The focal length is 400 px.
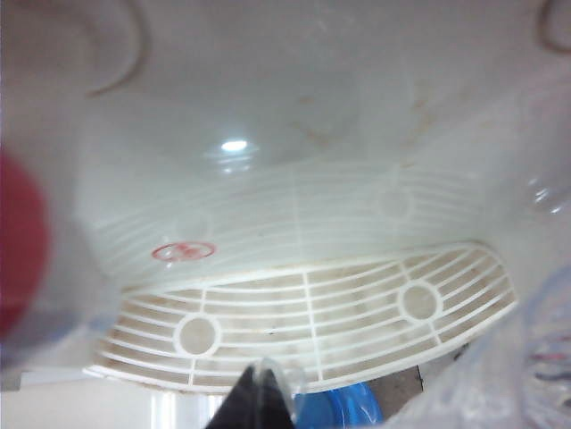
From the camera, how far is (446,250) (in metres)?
0.233

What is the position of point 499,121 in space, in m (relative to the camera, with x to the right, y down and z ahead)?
(0.055, -0.025, 0.109)

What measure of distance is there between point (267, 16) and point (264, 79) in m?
0.015

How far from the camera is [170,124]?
9.1 cm

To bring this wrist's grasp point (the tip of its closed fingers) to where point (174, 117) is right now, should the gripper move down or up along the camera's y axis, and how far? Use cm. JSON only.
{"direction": "up", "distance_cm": 5.9}

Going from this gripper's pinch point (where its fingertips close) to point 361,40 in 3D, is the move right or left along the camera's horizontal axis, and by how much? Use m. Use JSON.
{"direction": "right", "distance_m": 0.022}

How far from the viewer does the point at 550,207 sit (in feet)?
0.595

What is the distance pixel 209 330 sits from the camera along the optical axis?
21.8 centimetres

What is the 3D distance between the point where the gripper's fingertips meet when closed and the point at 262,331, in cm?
12.7

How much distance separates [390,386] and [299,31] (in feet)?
2.367

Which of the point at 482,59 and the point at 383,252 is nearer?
the point at 482,59

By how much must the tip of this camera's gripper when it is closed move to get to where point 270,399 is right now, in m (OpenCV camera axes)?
(0.005, -0.001, -0.012)

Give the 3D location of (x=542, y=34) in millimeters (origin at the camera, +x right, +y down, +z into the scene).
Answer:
(49, -36, 80)

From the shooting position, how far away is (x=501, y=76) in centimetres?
9.1

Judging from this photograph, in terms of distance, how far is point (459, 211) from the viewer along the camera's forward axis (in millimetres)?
178

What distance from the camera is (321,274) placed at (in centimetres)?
22.9

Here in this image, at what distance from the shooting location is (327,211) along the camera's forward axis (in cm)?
15.6

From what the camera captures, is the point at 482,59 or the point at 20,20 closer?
the point at 20,20

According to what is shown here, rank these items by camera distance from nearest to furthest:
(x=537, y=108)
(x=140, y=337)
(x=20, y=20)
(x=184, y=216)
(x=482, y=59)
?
(x=20, y=20) < (x=482, y=59) < (x=537, y=108) < (x=184, y=216) < (x=140, y=337)

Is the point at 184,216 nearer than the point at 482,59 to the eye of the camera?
No

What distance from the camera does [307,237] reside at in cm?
18.5

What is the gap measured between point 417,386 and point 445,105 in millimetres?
699

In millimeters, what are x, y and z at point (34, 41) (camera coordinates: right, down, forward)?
(-40, -27, 63)

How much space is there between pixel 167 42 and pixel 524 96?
0.084m

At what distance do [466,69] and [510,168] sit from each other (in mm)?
68

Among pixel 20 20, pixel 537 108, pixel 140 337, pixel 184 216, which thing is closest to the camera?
pixel 20 20

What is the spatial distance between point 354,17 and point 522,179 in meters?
0.113
